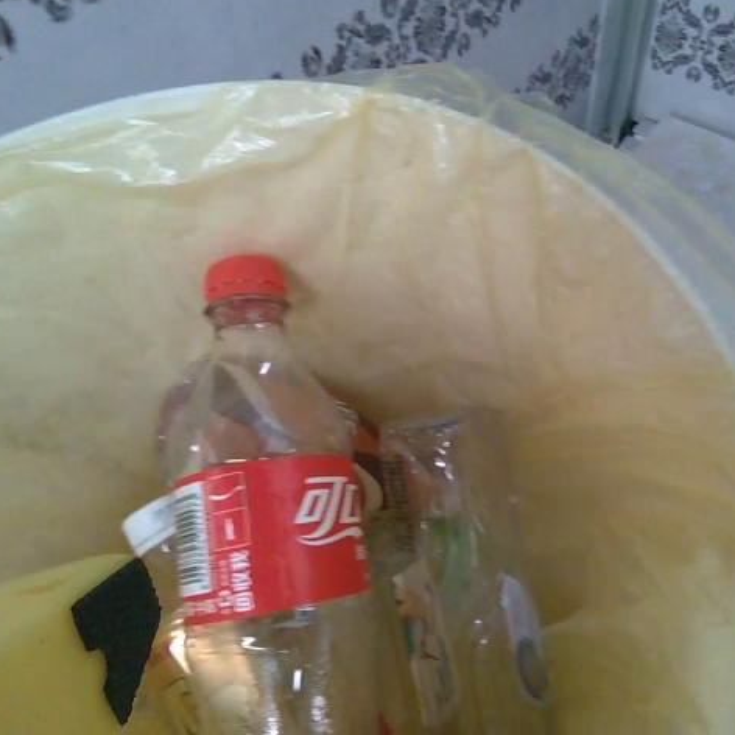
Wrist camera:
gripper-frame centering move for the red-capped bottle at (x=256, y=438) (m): 0.07 left and 0.04 down
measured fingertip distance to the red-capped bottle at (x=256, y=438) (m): 0.13
